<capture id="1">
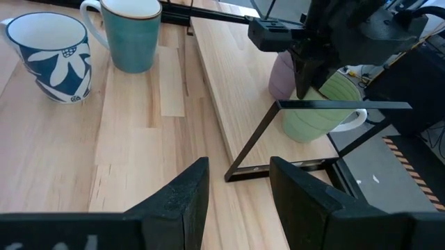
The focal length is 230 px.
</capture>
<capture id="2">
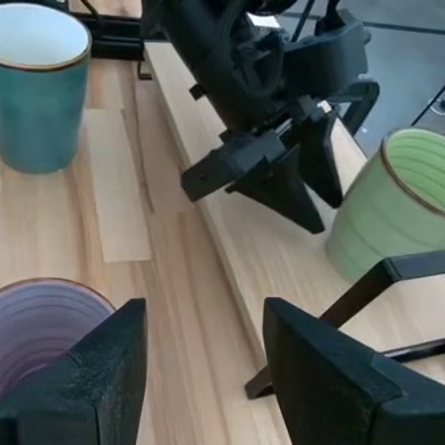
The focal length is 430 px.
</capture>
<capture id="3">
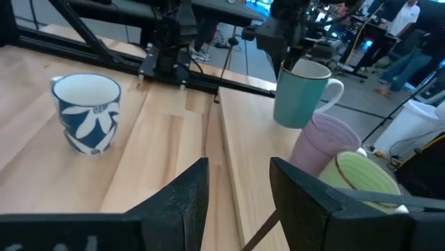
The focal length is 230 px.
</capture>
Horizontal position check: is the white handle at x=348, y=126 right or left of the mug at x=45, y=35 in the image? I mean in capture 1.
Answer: right
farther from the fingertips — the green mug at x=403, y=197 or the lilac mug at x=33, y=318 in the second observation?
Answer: green mug
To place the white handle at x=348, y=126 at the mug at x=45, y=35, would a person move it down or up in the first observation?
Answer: up
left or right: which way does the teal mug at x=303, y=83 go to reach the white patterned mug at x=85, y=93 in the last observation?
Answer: left
